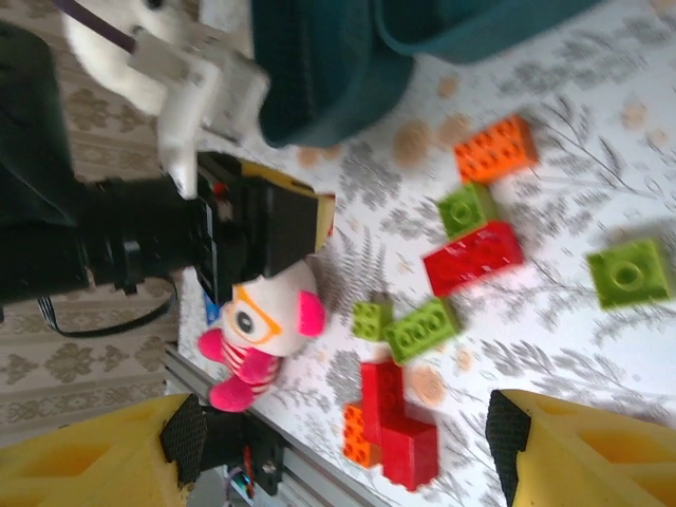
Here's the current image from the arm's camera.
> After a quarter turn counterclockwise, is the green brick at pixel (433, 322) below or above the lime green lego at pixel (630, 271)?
Below
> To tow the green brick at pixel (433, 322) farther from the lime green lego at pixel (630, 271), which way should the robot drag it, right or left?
Left
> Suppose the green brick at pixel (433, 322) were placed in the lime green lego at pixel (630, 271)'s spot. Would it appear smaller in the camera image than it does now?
No
